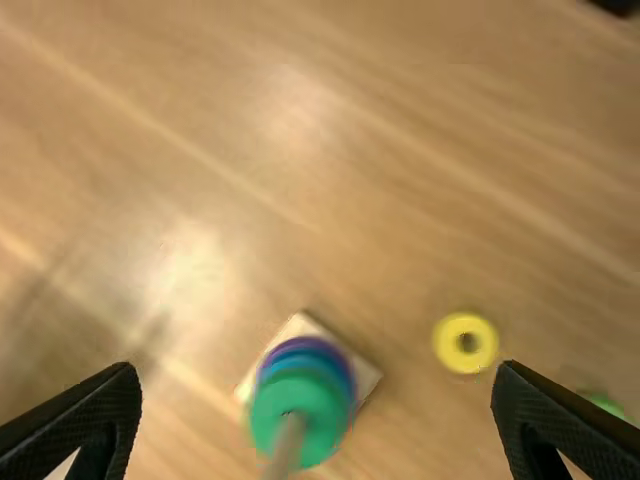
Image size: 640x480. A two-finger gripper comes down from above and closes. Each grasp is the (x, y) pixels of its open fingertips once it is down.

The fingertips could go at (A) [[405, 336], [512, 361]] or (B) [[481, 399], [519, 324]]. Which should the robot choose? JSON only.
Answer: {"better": "A", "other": "misses"}

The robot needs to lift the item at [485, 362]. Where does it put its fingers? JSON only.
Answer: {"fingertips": [[441, 377], [479, 303]]}

